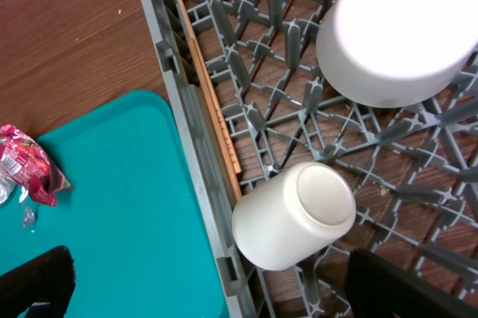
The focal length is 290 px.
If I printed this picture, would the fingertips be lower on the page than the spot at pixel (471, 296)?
no
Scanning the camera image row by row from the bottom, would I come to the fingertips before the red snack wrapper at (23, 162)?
yes
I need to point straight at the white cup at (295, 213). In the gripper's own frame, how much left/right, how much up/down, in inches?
right by 2.2 in and down by 1.6 in
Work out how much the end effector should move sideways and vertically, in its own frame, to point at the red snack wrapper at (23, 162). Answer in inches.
left by 9.7 in and down by 3.6 in
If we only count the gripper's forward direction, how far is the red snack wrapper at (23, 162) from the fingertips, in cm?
26.8 cm
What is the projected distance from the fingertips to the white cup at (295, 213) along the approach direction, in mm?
86 mm
